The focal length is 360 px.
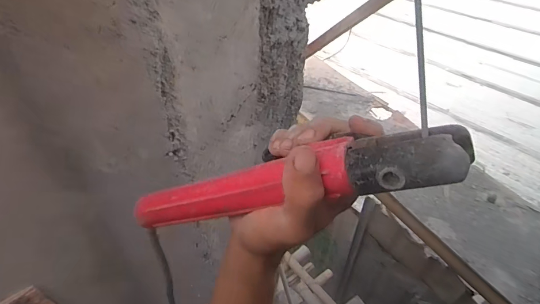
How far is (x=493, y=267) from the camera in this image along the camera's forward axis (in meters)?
1.07

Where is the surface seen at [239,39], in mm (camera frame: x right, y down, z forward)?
(-60, -224, 707)

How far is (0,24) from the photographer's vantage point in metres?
0.39

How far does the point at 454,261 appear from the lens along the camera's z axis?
116.6cm

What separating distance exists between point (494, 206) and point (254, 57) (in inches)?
39.73

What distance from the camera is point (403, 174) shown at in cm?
18.6

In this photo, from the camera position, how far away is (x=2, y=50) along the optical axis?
15.81 inches

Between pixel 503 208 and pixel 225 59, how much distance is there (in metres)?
1.10

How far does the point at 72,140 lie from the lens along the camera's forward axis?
530mm

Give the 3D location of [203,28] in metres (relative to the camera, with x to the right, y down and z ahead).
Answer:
(-0.112, -0.209, 0.600)

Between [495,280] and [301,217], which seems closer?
[301,217]

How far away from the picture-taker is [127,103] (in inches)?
21.19

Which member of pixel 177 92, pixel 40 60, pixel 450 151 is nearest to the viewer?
pixel 450 151

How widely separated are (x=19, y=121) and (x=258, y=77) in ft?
1.70

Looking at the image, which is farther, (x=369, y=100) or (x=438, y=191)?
(x=369, y=100)

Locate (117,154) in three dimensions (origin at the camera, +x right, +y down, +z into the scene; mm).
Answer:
(-255, 3, 594)

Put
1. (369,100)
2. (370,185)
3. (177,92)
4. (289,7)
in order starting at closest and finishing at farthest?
(370,185) < (177,92) < (289,7) < (369,100)

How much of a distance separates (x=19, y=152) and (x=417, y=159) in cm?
52.5

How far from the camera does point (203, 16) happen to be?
0.59 metres

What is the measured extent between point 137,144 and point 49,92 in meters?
0.17

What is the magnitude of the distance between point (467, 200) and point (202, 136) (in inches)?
39.86

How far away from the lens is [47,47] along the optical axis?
16.92 inches

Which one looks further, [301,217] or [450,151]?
[301,217]
